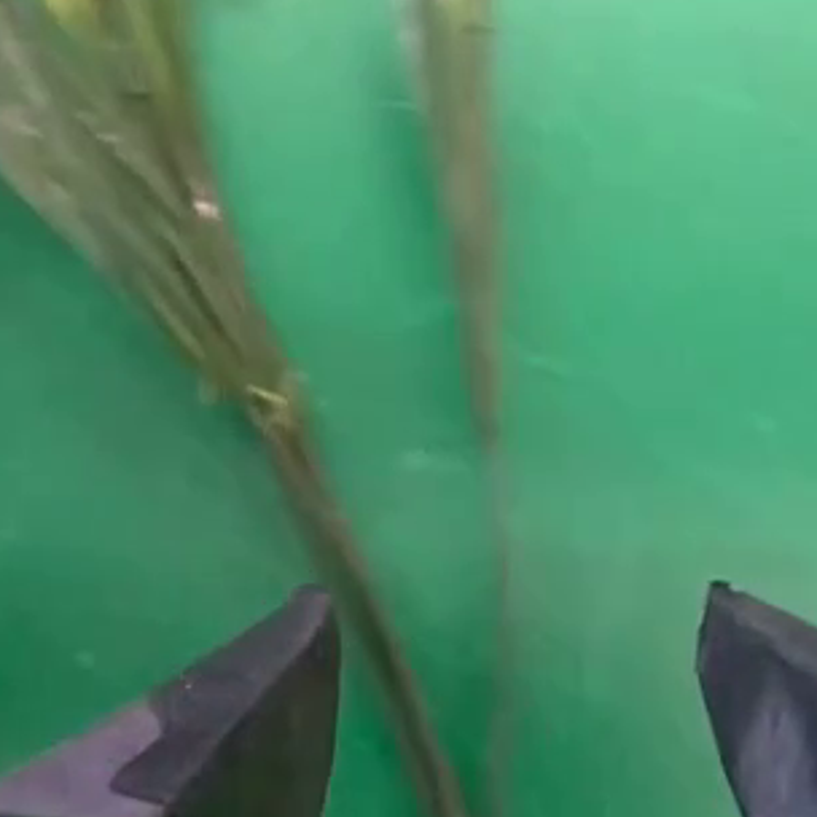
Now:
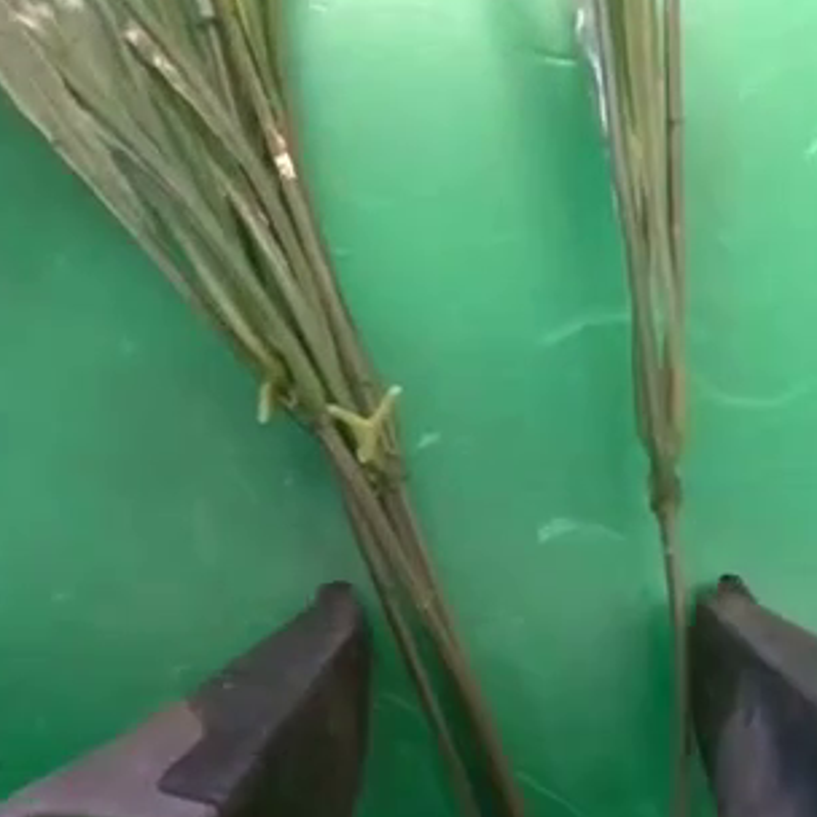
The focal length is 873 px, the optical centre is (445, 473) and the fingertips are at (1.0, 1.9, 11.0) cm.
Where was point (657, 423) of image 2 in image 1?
[480, 396]
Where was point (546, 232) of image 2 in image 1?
[408, 243]
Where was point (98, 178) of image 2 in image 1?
[73, 237]
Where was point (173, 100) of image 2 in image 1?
[118, 166]
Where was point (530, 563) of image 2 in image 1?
[404, 485]
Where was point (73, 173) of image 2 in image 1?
[53, 231]
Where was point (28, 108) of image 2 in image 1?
[17, 185]
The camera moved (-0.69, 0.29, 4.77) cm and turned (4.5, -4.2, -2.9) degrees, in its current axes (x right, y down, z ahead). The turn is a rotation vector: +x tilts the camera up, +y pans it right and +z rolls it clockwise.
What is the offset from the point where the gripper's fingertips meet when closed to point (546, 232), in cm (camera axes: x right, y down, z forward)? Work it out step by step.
Same point in image 1: (408, 243)
Lens distortion: small
With the camera's turn undone = (408, 243) rotated by (-4.5, 4.2, 2.9) degrees = (482, 315)
Parallax in y = 315 - 232 = 83 px
Pixels from centre = 315 - 473 = -158 px
Depth = (focal length × move down - pixels from centre × move ahead) / parallax = (873 × 0.29 - (-158) × 4.77) / 83 = (253.17 - (-753.66)) / 83 = 1006.83 / 83 = 12.1 cm
Right of the camera = (x - centre x) × depth / focal length = (546 - 445) × 12.1 / 873 = 1.4 cm
Down from the camera = (y - centre y) × depth / focal length = (232 - 473) × 12.1 / 873 = -3.3 cm
Offset = (right, down, depth) - fingertips = (1.4, -3.3, 12.1) - (1.0, 1.9, 11.0) = (0.4, -5.2, 1.1) cm
Would closing now pinch that exact spot? no
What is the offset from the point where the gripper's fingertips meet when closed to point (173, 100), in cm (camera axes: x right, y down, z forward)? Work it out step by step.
Same point in image 1: (118, 166)
Lens distortion: small
With the camera's turn undone = (118, 166) rotated by (-4.5, 4.2, 2.9) degrees = (209, 234)
Parallax in y = 234 - 100 = 134 px
Pixels from centre = 234 - 473 = -239 px
Depth = (focal length × move down - pixels from centre × move ahead) / parallax = (873 × 0.29 - (-239) × 4.77) / 134 = (253.17 - (-1140.03)) / 134 = 1393.2 / 134 = 10.4 cm
Right of the camera = (x - centre x) × depth / focal length = (173 - 445) × 10.4 / 873 = -3.2 cm
Down from the camera = (y - centre y) × depth / focal length = (100 - 473) × 10.4 / 873 = -4.4 cm
Offset = (right, down, depth) - fingertips = (-3.2, -4.4, 10.4) - (1.0, 1.9, 11.0) = (-4.2, -6.3, -0.6) cm
Would closing now pinch that exact spot? no
